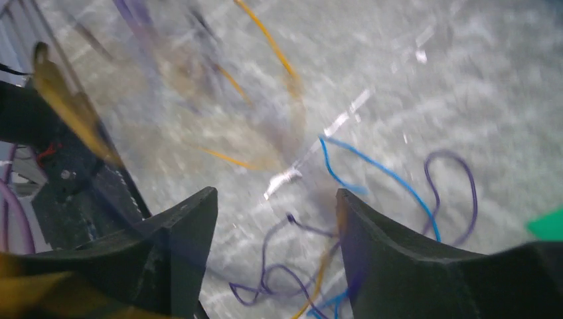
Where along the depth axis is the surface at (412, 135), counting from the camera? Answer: about 20 centimeters
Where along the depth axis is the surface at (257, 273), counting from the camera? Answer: about 22 centimeters
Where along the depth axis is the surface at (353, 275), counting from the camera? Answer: about 11 centimeters
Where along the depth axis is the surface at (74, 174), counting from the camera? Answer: about 31 centimeters
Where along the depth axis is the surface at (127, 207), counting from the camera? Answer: about 28 centimeters
